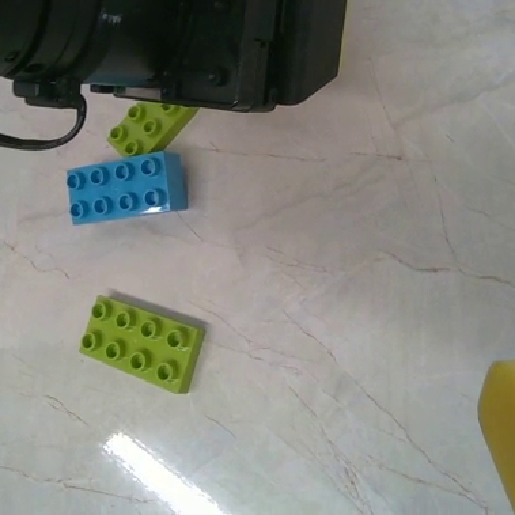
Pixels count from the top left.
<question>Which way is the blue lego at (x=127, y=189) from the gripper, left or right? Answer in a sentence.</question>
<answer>The answer is left.</answer>
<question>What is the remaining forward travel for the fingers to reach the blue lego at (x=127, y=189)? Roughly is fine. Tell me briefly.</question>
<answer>About 19 cm.</answer>
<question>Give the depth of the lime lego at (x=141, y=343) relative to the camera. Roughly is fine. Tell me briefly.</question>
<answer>Close to 27 cm.</answer>
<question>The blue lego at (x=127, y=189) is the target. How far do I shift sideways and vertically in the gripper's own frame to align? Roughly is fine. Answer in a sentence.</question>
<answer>It's 4 cm to the left and 5 cm down in the gripper's frame.</answer>
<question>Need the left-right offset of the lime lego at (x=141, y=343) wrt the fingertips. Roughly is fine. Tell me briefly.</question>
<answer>About 3 cm to the left.</answer>
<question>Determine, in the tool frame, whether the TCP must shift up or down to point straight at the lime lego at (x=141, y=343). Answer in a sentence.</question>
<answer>For pointing at the lime lego at (x=141, y=343), the required vertical shift in the end effector's frame is down.</answer>
